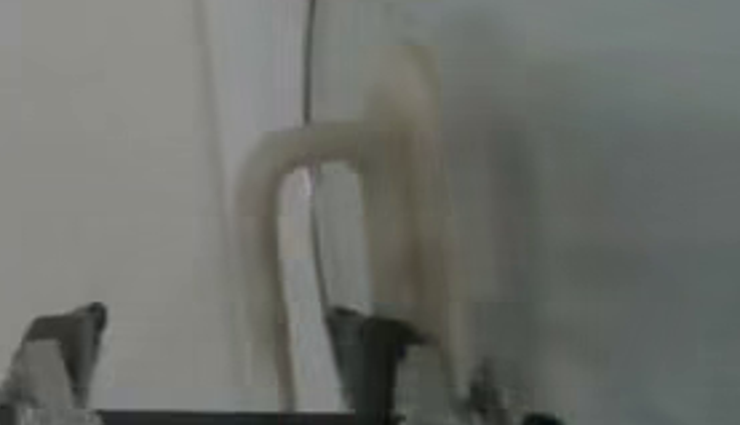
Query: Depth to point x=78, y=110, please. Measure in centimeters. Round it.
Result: I'd say 50 cm.
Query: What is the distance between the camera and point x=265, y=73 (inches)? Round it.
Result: Roughly 15 in from the viewpoint.
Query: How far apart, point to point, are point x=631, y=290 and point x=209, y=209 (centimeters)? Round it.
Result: Around 37 cm, point to point.
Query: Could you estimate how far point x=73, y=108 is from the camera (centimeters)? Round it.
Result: The camera is 49 cm from point x=73, y=108.
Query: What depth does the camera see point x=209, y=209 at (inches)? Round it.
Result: About 21 in from the camera.
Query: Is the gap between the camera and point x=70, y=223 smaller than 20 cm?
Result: no
